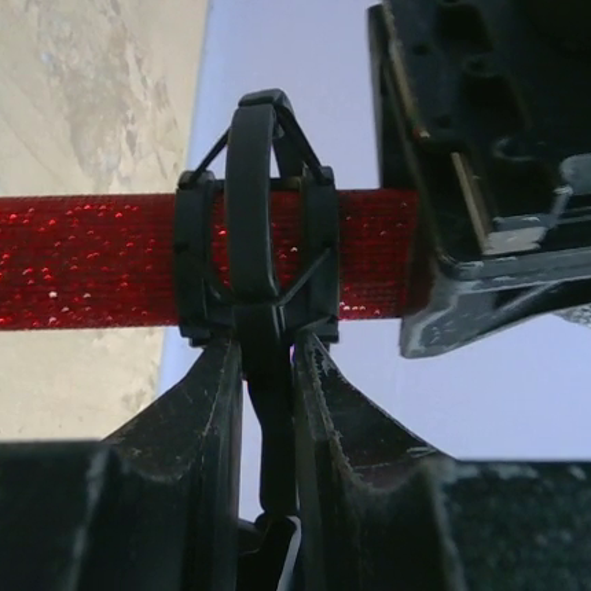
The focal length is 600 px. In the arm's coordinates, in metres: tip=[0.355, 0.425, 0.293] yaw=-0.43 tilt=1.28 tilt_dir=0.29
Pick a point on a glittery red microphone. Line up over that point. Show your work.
Glittery red microphone: at (6, 261)
Where the gripper would land: left of the image
Offset right in the image ≈ -0.031 m (measured in the arm's xy plane; from this camera angle, the point appears right of the landing spot)
Offset up in the image ≈ 0.030 m
Image right, in the arm's axes = (cos(yaw), sin(yaw)) = (cos(-0.43), sin(-0.43)) = (0.909, -0.417)
Image up, in the arm's axes = (-sin(yaw), cos(yaw)) = (0.417, 0.909)
Move = offset right * image right + offset up * image up = -0.031 * (0.909, -0.417) + 0.030 * (0.417, 0.909) = (-0.016, 0.040) m
New position = tip + move = (0.355, 0.425) + (-0.016, 0.040) = (0.339, 0.465) m
Length of the move = sqrt((-0.016)^2 + 0.040^2) = 0.043 m
Already lined up (within 0.02 m)? 0.043 >= 0.02, so no
